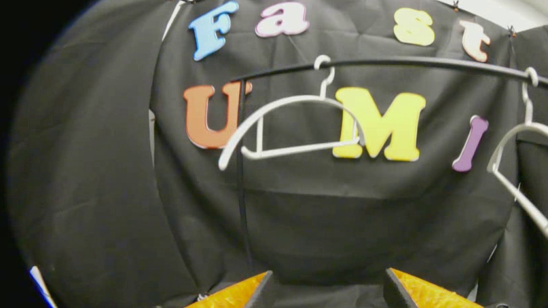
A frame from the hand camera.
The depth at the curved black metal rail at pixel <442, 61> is 19.0 centimetres.
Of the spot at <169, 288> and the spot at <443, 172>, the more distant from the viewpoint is the spot at <169, 288>.
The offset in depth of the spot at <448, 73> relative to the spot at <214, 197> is -30.7 centimetres.
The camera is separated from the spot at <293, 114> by 74.8 centimetres.
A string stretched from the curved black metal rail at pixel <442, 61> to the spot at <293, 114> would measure 57.5 centimetres.
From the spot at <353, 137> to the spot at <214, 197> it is 60.8 centimetres.
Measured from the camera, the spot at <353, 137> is 70.4 centimetres away.
